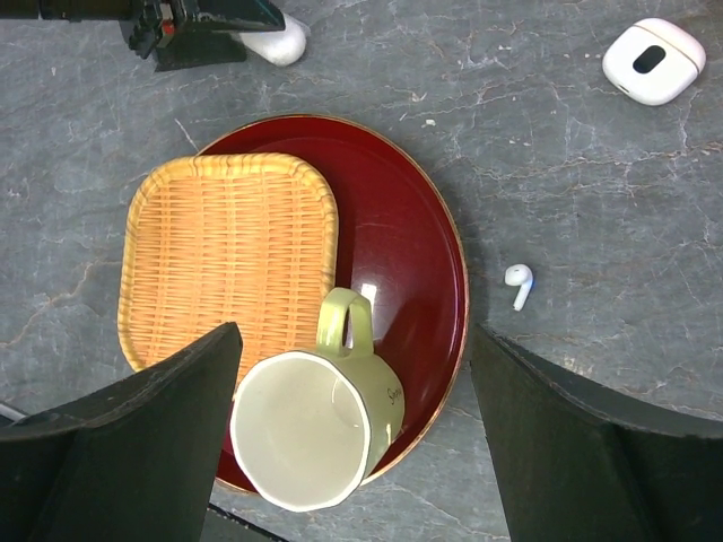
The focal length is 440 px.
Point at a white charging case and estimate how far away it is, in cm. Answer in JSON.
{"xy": [656, 59], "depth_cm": 27.4}
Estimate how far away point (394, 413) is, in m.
0.267
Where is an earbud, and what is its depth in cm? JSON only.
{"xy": [517, 276], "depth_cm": 30.1}
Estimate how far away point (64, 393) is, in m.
0.451
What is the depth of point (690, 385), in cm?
27.2
